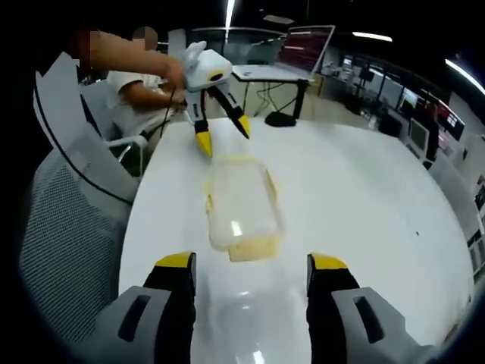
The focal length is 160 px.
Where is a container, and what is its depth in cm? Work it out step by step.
Pixel: (239, 208)
Opposite edges: (206, 211), (278, 204)
Span in pixels = √((278 - 206)² + (211 - 204)²) = 72 px
Physical span ≈ 11.3 cm
Depth = focal length · physical span / span in pixels = 160 · 11.3 / 72 = 25.1 cm
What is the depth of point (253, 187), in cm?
27.4
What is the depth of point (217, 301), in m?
0.147
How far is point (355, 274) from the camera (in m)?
0.168
